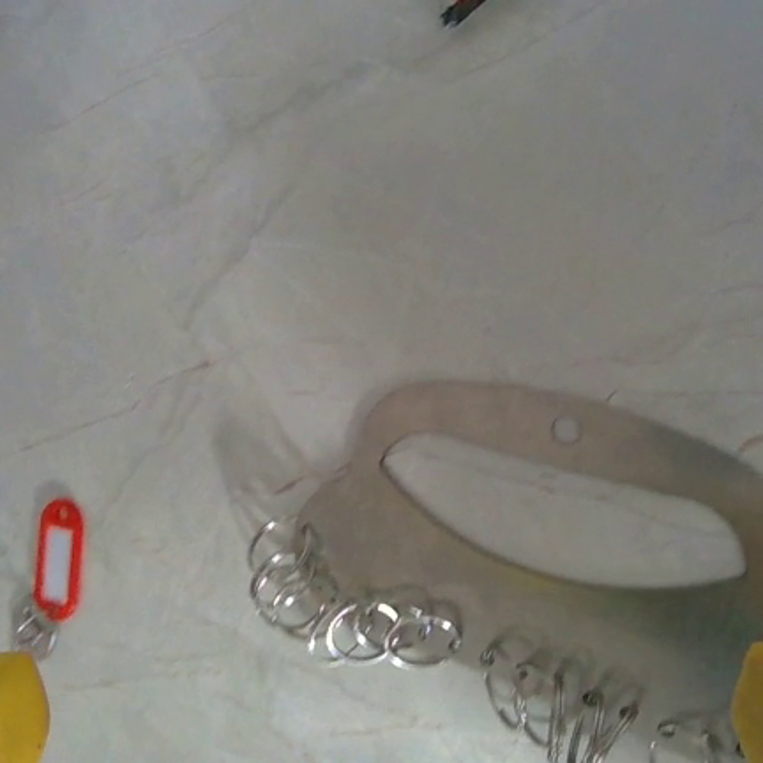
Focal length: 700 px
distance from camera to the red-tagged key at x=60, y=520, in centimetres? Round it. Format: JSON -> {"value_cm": 28}
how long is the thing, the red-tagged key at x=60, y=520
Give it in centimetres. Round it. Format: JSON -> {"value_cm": 5}
